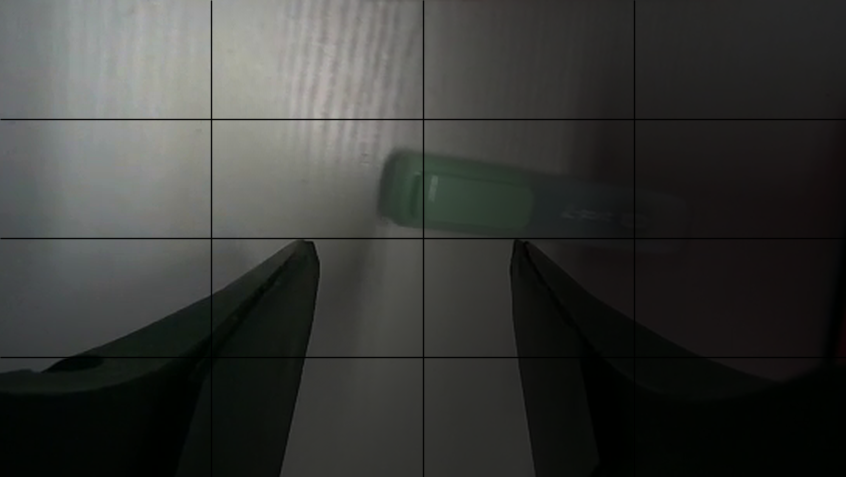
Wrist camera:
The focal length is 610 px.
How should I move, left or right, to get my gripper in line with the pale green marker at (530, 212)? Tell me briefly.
Right for the pale green marker at (530, 212).
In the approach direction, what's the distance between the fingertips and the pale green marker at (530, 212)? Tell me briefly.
Roughly 42mm ahead of the tips.
